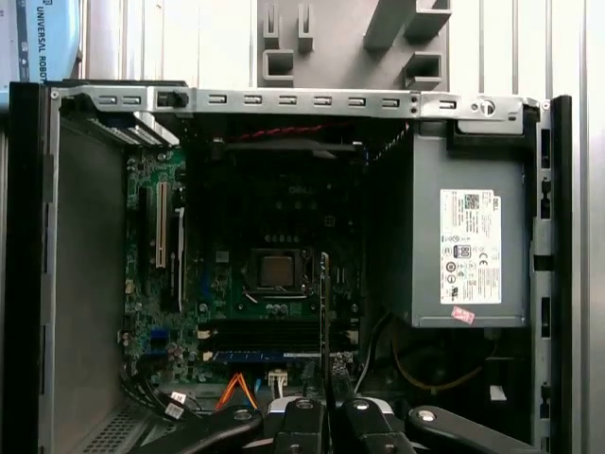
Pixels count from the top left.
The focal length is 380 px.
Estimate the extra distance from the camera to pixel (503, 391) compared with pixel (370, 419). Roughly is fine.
It's 15 cm farther away.

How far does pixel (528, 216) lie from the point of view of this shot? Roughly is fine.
I'd say 25 cm.

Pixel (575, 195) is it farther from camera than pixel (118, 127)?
Yes

